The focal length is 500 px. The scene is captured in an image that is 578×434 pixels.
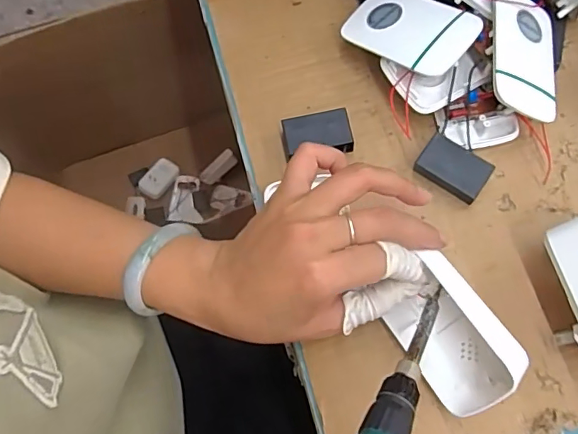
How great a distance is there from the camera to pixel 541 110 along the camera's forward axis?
1.073 feet

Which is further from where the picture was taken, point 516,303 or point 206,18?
point 206,18

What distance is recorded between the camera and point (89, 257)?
0.321 m

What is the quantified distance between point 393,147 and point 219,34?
6.74 inches

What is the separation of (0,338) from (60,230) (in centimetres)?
10.8

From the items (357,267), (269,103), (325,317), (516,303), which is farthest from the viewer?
(269,103)

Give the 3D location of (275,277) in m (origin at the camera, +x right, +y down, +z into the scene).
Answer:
(-0.007, 0.031, 0.260)

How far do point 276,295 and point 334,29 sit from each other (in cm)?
24.0

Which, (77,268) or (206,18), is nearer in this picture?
(77,268)

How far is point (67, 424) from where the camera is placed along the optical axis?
0.244 meters

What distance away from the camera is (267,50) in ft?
1.302

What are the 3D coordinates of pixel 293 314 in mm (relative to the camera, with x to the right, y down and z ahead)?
(3, 52, 268)

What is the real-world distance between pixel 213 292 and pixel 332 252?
7.4 cm

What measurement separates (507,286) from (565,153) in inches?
4.35

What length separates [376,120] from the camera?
36.9cm

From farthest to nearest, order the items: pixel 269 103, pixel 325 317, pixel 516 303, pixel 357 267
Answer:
pixel 269 103, pixel 516 303, pixel 325 317, pixel 357 267

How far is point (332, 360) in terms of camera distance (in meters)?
0.327

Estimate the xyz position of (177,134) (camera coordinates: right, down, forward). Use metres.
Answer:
(-0.269, -0.200, 1.220)

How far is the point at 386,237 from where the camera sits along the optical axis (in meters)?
0.267

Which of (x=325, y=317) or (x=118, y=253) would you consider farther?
(x=118, y=253)

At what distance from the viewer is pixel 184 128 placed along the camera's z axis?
1.214 meters

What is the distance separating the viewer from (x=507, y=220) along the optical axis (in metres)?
0.339

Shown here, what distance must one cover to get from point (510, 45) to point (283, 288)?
0.229 metres
